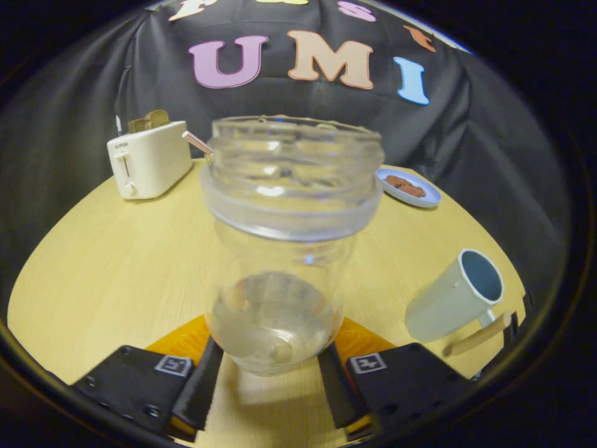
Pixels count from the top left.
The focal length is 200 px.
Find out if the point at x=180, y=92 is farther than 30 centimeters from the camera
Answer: Yes
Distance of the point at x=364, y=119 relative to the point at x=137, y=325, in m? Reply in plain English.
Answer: Straight-line distance, the point at x=137, y=325 to the point at x=364, y=119: 0.920 meters.
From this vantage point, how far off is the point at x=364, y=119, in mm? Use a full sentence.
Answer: The depth of the point at x=364, y=119 is 682 millimeters.
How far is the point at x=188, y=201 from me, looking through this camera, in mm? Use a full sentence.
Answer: The camera sees the point at x=188, y=201 at a depth of 337 millimeters.
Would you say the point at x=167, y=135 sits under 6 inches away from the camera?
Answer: No
